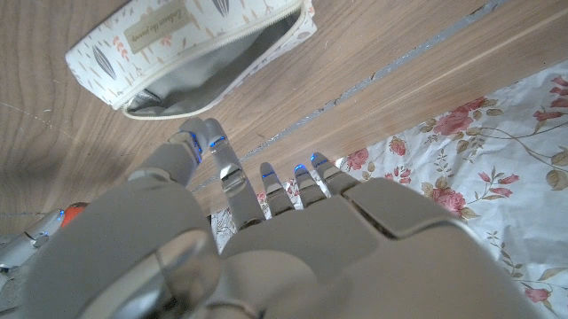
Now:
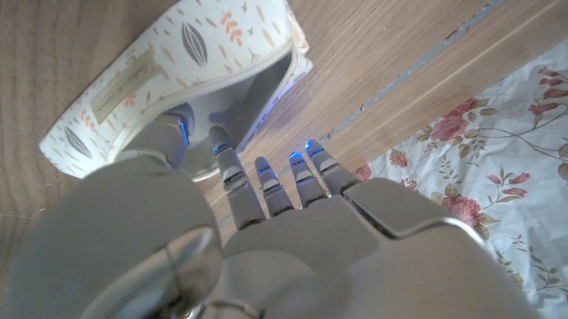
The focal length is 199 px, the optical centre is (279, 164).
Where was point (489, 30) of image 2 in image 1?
[515, 16]
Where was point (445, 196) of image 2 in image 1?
[434, 187]
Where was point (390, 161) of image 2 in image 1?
[389, 148]
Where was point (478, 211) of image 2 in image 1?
[463, 205]
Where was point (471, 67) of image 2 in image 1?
[488, 58]
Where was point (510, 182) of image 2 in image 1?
[499, 181]
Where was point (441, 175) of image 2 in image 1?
[435, 167]
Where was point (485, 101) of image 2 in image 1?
[493, 101]
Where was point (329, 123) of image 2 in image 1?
[338, 87]
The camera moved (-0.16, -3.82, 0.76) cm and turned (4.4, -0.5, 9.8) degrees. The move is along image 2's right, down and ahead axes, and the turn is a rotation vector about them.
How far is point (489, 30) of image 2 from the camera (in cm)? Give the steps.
Same point in image 1: (515, 16)
Lens distortion: small, but non-square pixels can throw off triangulation
Estimated depth ≈ 23.4 cm
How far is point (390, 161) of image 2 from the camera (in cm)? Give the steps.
Same point in image 1: (389, 148)
Lens distortion: small
Corrected for the turn = (389, 148) rotated by (-4.4, 0.5, -9.8) degrees = (387, 145)
Disparity in y = 145 − 161 = -16 px
Pixels from centre = 145 − 164 = -19 px
Depth = (focal length × move down − pixels from centre × move ahead) ÷ disparity = (199 × (-3.82) − (-19) × 0.76) ÷ (-16) = (-760.18 − (-14.44)) ÷ (-16) = -745.74 ÷ (-16) = 46.6 cm
